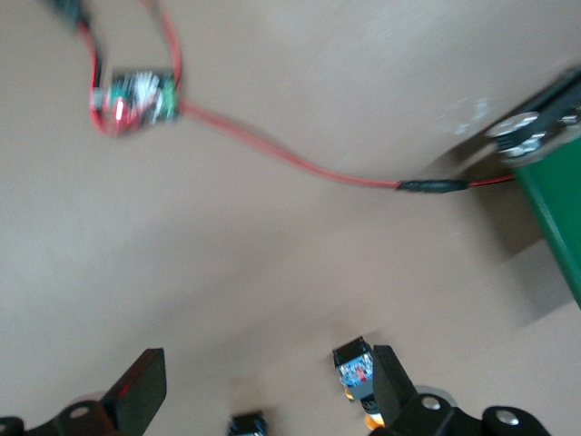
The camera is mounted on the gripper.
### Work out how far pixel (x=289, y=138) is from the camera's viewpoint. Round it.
29 cm or so.

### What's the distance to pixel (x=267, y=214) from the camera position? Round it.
Roughly 30 cm from the viewpoint.

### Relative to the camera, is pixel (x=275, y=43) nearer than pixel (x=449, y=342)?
yes

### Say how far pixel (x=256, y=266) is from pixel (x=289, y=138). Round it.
They're about 11 cm apart.

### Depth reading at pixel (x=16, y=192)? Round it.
Roughly 29 cm.

